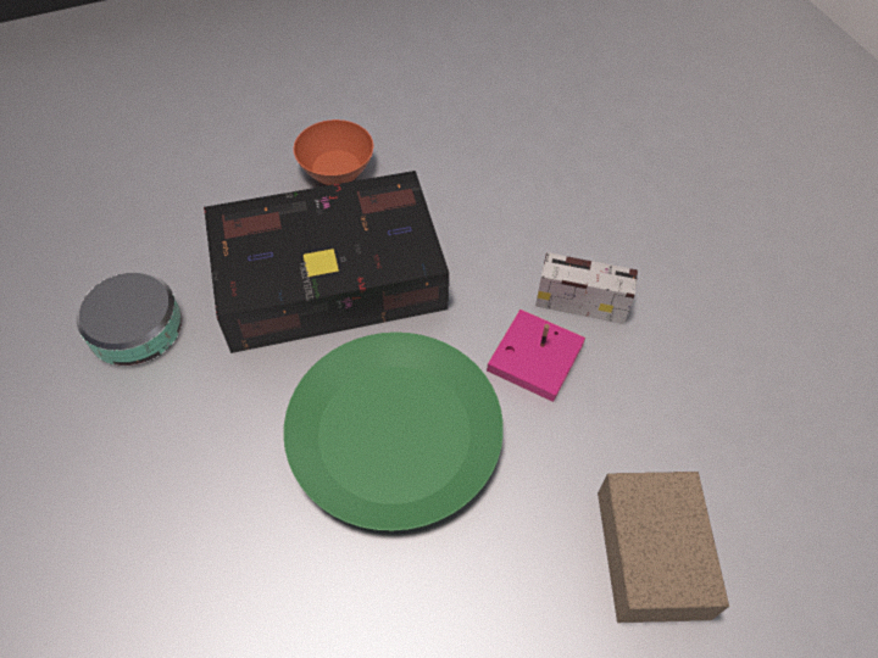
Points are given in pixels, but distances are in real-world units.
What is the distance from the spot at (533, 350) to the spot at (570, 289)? 6.5 cm
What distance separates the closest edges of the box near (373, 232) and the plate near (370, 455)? 2.3 cm
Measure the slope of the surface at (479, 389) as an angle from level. 31 deg
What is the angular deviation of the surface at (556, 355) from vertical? 90 deg
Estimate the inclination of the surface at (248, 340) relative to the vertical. 0 deg
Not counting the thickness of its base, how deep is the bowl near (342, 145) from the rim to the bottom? 2.9 cm
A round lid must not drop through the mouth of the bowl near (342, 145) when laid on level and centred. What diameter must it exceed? 8.0 cm
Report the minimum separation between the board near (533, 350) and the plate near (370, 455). 1.4 cm
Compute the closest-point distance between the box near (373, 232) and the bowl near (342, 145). 3.5 cm
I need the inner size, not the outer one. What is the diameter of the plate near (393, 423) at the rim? 18.0 cm
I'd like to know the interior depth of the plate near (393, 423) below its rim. 1.5 cm
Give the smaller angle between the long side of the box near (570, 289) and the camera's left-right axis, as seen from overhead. 14 deg
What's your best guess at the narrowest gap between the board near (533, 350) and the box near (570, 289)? 1.8 cm
